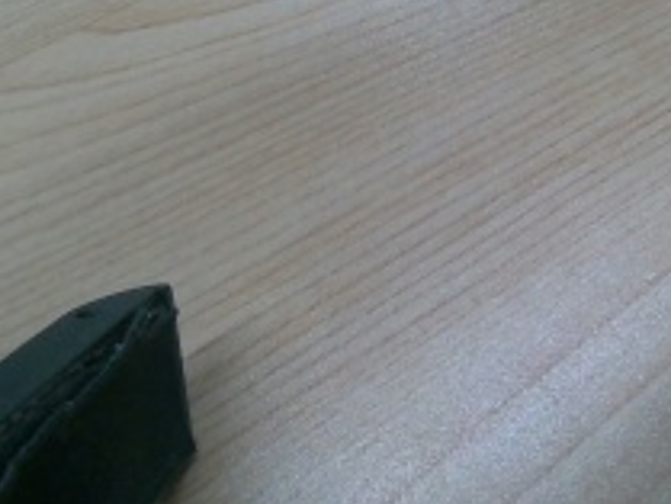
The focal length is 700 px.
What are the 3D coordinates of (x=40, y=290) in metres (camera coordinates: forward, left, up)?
(0.117, 0.045, -0.006)

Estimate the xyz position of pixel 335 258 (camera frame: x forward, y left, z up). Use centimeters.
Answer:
(11.3, 0.0, -0.1)

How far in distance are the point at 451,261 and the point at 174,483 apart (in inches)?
2.03

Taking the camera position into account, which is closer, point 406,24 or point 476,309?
point 476,309

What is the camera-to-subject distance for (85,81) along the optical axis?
135 millimetres

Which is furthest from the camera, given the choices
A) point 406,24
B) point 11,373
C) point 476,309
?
point 406,24

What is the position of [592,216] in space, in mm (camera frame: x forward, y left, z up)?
(110, -42, 6)

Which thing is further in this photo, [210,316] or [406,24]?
[406,24]

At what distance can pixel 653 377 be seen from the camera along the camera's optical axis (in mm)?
97

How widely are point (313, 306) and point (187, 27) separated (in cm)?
6.3

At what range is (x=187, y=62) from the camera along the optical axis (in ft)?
0.441

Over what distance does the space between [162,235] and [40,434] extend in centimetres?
5.7

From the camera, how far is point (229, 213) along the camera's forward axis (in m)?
0.119

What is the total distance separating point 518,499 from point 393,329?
31mm

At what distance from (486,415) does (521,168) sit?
4.3cm

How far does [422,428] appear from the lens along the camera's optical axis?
0.099 m

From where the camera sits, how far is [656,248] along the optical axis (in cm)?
10.6

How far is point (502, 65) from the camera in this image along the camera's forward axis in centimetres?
12.6

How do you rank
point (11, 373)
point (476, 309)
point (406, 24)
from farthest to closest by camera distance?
1. point (406, 24)
2. point (476, 309)
3. point (11, 373)

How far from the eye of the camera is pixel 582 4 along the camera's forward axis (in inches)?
5.13

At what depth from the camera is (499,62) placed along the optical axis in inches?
4.97

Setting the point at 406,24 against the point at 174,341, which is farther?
the point at 406,24

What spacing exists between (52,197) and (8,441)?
70mm
